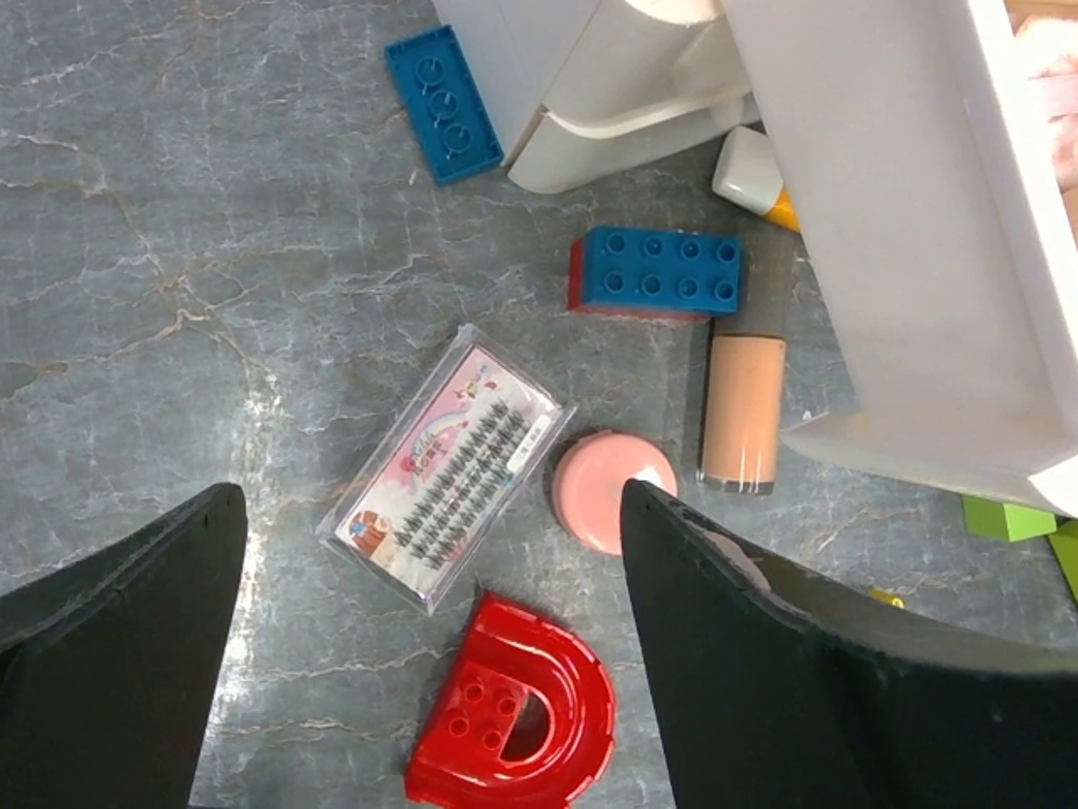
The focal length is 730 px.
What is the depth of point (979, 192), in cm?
13.2
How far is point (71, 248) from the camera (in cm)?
31.8
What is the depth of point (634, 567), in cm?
13.8
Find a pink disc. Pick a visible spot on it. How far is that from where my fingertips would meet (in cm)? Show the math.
Where the fingertips would meet: pixel (429, 497), depth ≈ 14.9 cm
Pink disc: pixel (608, 459), depth ≈ 32.6 cm
Ahead = object depth − fingertip depth = 32.6 − 14.9 = 17.7 cm
Right of the fingertips ≈ 7.8 cm
Down from the fingertips ≈ 0.5 cm
Straight-line distance = √(ahead² + right² + down²) = √(17.7² + 7.8² + 0.5²) = 19.3 cm
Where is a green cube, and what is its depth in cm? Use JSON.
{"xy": [1001, 521], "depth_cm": 34.1}
